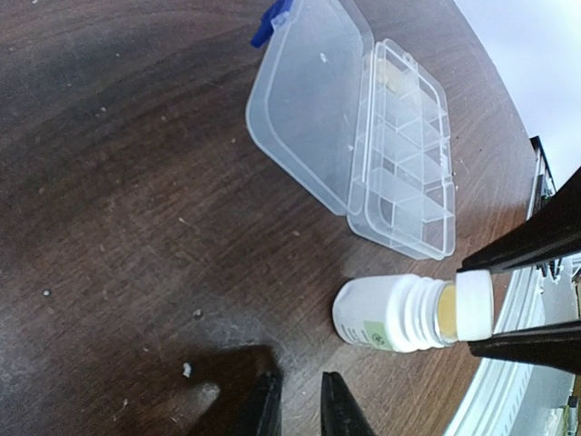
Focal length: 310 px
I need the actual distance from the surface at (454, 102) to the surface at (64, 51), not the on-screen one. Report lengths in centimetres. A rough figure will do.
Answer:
29cm.
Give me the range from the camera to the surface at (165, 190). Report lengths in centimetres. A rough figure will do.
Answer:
10cm.
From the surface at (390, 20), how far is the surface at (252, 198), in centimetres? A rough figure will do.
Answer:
22cm.
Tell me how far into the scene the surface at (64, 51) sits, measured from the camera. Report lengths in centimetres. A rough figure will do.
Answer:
8cm.
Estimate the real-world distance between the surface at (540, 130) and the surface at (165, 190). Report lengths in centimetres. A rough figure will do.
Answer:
65cm.
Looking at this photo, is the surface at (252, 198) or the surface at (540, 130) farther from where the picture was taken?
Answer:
The surface at (540, 130).
